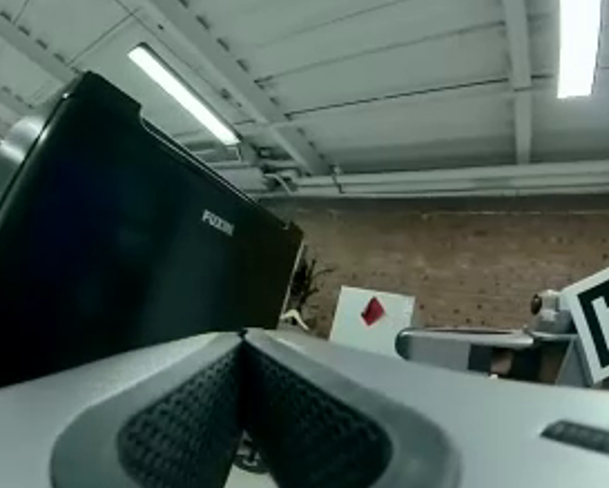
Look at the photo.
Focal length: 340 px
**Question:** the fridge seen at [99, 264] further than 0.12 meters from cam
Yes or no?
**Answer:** Yes

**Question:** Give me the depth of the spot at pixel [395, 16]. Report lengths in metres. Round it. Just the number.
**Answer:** 1.7

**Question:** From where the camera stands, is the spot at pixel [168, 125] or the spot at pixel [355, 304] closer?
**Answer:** spot at pixel [355, 304]

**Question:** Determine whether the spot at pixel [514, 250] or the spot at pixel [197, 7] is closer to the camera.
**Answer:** spot at pixel [197, 7]

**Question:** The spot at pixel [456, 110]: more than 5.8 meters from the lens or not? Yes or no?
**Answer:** No

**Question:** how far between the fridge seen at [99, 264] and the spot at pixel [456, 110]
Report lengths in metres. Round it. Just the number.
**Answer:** 2.7

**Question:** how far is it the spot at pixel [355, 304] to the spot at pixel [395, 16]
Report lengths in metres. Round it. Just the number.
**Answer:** 1.9

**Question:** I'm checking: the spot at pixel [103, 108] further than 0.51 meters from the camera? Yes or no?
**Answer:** No

